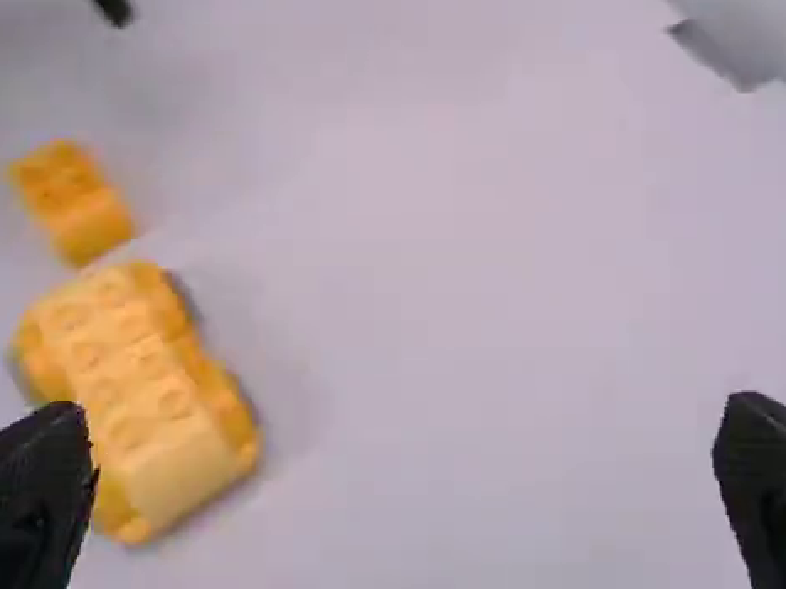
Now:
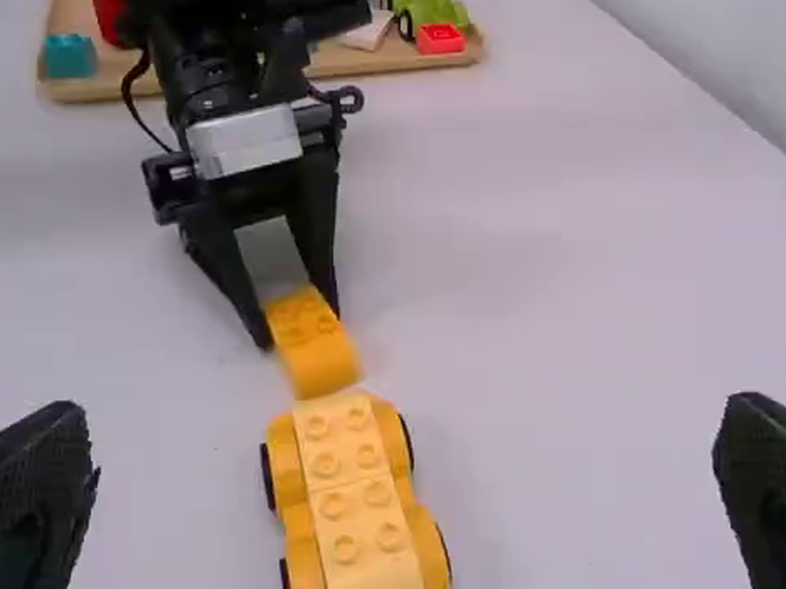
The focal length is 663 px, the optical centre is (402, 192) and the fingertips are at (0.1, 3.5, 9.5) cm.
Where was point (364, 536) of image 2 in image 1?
[145, 413]
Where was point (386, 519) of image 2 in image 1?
[167, 387]
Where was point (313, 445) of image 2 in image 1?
[67, 335]
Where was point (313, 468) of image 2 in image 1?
[72, 361]
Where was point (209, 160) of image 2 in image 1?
out of view
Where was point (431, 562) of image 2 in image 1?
[227, 412]
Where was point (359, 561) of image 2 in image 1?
[144, 439]
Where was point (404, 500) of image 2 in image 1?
[186, 360]
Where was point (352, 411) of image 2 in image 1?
[106, 287]
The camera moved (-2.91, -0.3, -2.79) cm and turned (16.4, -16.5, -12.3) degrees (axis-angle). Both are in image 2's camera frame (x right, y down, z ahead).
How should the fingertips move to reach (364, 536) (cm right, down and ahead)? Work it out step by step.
Same point in image 1: (145, 413)
Lens distortion: small
Corrected for the turn = (145, 413) rotated by (-16.4, 16.5, 12.3) degrees = (265, 576)
Parallax in x = 265 - 364 = -99 px
Pixels from centre = 265 - 402 = -137 px
Depth = (focal length × move right - pixels from centre × move ahead) / parallax = (663 × (-2.91) - (-137) × (-2.79)) / (-99) = (-1929.33 - 382.23) / (-99) = -2311.56 / (-99) = 23.3 cm
Right of the camera = (x - centre x) × depth / focal length = (364 - 402) × 23.3 / 663 = -1.3 cm
Down from the camera = (y - centre y) × depth / focal length = (536 - 192) × 23.3 / 663 = 12.1 cm
From the fingertips = (right, down, depth) - fingertips = (-1.3, 12.1, 23.3) - (0.1, 3.5, 9.5) = (-1.4, 8.6, 13.8) cm
Is that point where the fingertips would close? no
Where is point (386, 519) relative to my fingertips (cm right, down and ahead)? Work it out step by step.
Same point in image 1: (167, 387)
Lens distortion: small
Corrected for the turn = (167, 387) rotated by (-16.4, 16.5, 12.3) degrees = (293, 555)
Parallax in x = 293 - 386 = -93 px
Pixels from centre = 293 - 402 = -109 px
Depth = (focal length × move right - pixels from centre × move ahead) / parallax = (663 × (-2.91) - (-109) × (-2.79)) / (-93) = (-1929.33 - 304.11) / (-93) = -2233.44 / (-93) = 24.0 cm
Right of the camera = (x - centre x) × depth / focal length = (386 - 402) × 24.0 / 663 = -0.6 cm
Down from the camera = (y - centre y) × depth / focal length = (519 - 192) × 24.0 / 663 = 11.8 cm
From the fingertips = (right, down, depth) - fingertips = (-0.6, 11.8, 24.0) - (0.1, 3.5, 9.5) = (-0.7, 8.3, 14.5) cm
Is that point where the fingertips would close? no
